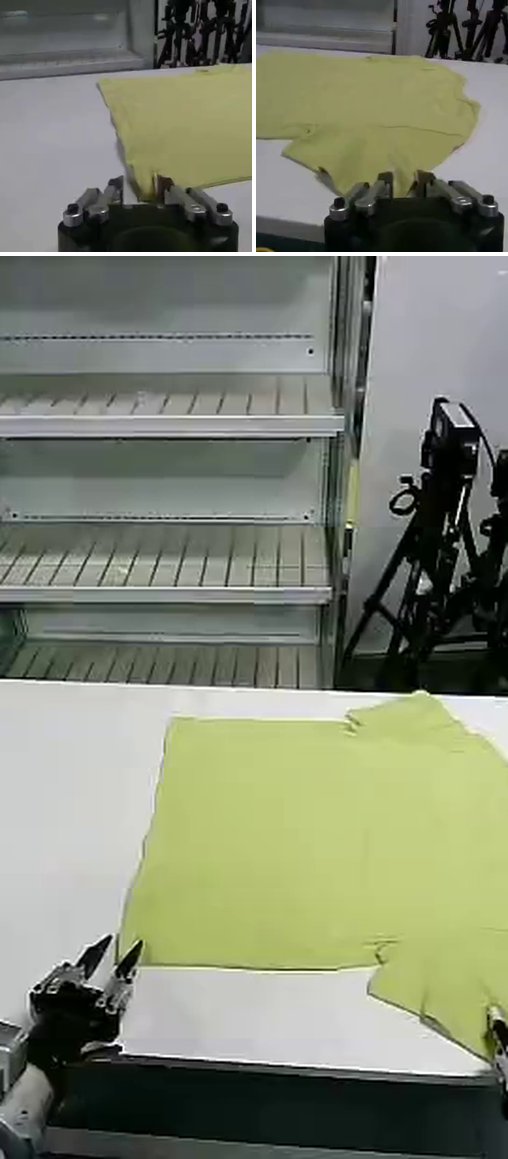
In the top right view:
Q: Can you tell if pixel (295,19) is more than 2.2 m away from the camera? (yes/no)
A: No
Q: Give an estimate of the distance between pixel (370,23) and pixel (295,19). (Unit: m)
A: Looks like 0.48 m.
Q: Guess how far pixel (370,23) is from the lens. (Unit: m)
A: Close to 1.43 m.
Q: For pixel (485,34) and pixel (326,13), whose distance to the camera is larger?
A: Pixel (326,13), by depth.
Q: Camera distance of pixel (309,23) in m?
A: It's 1.48 m away.
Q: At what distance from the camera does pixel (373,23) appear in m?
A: The depth is 1.42 m.
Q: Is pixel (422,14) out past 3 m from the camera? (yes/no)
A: No
